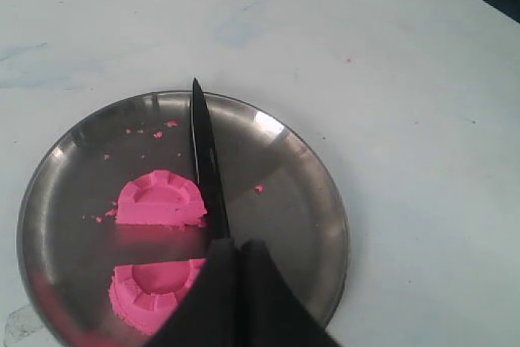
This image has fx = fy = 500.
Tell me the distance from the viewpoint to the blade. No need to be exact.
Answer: Around 45 centimetres.
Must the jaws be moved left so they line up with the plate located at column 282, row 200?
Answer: No.
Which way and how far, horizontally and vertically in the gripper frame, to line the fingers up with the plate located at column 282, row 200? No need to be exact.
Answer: 4 centimetres to the right, 13 centimetres down.
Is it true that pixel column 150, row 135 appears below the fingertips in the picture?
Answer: No.
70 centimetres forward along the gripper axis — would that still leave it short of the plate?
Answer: No.
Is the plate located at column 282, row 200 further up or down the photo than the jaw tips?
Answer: Up.
